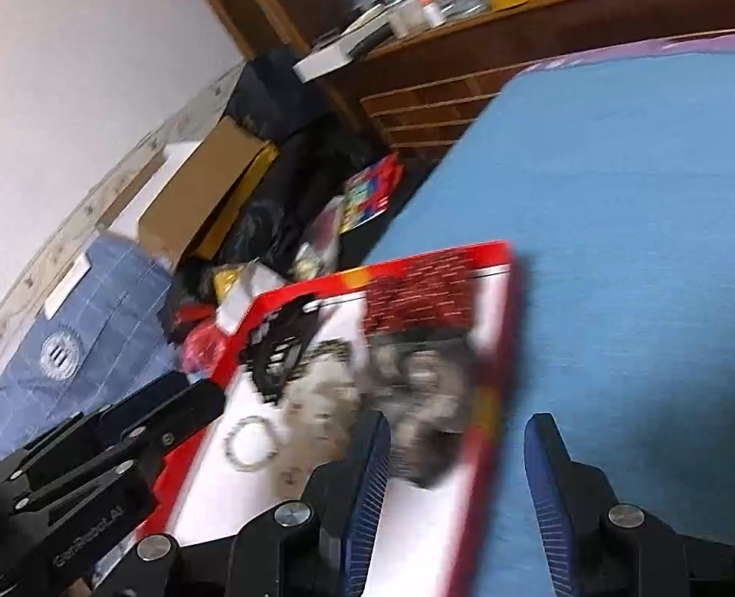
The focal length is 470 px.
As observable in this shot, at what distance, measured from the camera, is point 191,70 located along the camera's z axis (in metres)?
1.439

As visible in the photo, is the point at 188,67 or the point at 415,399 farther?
the point at 188,67

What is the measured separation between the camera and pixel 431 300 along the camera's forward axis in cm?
30.1

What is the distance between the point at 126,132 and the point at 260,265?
0.840 meters

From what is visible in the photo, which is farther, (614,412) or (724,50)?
(724,50)

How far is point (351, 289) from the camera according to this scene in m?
0.406

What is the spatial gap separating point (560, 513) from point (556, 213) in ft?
1.060

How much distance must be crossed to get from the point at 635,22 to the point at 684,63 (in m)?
0.225

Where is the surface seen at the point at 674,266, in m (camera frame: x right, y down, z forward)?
(0.194, -0.021, 0.254)

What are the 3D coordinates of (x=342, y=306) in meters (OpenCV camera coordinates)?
(-0.021, 0.007, 0.408)

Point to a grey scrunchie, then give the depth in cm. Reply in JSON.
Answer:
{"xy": [429, 387], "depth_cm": 21.4}

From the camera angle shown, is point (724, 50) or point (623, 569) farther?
point (724, 50)

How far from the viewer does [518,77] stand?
0.612m

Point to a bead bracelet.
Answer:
(249, 443)

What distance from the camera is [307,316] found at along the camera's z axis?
0.398 meters

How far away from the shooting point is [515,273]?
1.022 ft

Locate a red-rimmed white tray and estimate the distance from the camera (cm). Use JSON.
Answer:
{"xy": [500, 341], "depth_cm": 26.4}

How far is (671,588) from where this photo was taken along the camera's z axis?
0.163 ft

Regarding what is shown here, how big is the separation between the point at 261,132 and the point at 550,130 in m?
1.035

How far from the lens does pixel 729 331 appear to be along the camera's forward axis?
0.664 ft
